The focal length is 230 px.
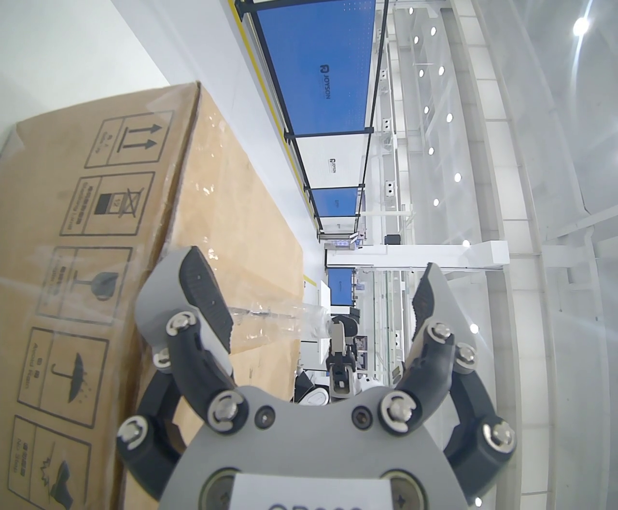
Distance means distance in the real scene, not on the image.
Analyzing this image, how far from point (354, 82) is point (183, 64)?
172.7 centimetres

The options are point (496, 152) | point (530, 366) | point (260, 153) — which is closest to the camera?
point (260, 153)

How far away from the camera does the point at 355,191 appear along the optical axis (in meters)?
4.264

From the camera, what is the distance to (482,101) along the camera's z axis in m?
6.024

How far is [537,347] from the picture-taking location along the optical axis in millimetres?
4558

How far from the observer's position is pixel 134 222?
9.6cm

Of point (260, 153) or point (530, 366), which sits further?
point (530, 366)

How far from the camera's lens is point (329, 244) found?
714.4 cm

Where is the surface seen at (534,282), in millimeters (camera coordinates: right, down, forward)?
(5150, 641, 5121)

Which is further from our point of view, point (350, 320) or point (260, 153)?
point (260, 153)

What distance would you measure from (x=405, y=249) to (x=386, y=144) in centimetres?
333.8

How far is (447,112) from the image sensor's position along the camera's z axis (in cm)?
714.8

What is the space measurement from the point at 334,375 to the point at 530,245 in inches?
291.99

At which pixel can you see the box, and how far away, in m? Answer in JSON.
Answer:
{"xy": [97, 218], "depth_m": 0.099}

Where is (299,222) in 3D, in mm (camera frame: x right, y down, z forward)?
(-255, -565, 4045)

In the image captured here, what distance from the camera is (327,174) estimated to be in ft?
12.393

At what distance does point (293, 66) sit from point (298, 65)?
0.047 meters

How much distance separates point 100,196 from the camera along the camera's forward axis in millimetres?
102
